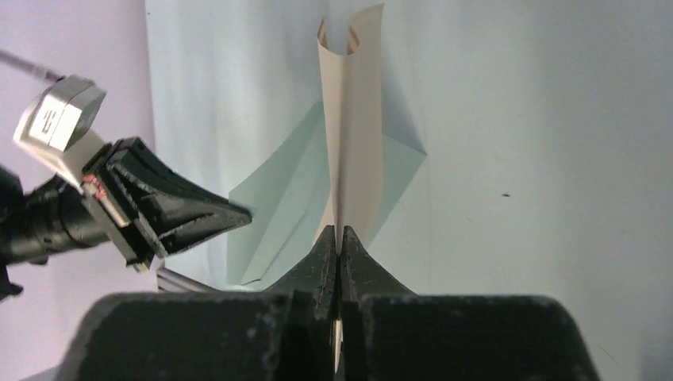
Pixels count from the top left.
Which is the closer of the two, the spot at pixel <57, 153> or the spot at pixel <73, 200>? The spot at pixel <57, 153>
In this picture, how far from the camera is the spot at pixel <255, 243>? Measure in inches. 21.6 in
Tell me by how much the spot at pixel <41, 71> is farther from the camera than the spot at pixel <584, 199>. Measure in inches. 15.8 in
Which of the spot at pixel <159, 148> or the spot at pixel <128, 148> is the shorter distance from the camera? The spot at pixel <128, 148>
